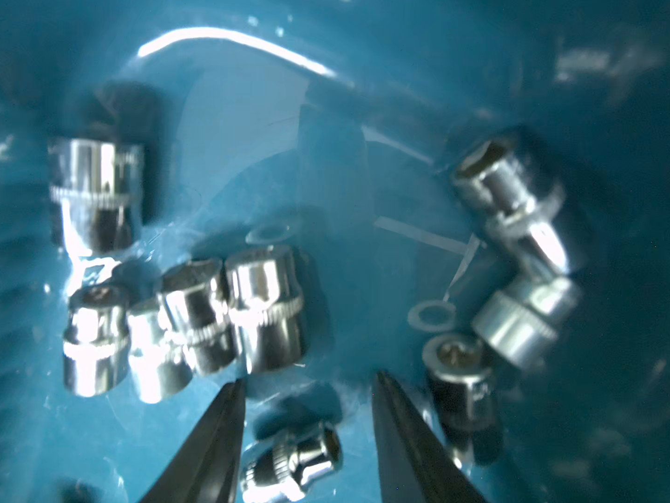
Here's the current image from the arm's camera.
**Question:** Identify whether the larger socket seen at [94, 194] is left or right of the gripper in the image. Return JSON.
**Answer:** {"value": "left"}

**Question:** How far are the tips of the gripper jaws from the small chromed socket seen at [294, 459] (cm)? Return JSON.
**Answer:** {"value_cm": 1.5}

